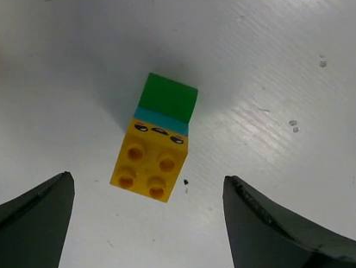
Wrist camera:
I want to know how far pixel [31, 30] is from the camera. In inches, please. 7.8 inches.
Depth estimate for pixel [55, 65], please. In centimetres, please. 20.5 centimetres.
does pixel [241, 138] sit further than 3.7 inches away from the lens Yes.
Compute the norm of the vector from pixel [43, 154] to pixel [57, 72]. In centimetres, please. 6.0 centimetres.
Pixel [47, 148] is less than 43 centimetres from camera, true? Yes.
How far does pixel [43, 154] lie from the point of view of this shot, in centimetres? 23.0 centimetres.
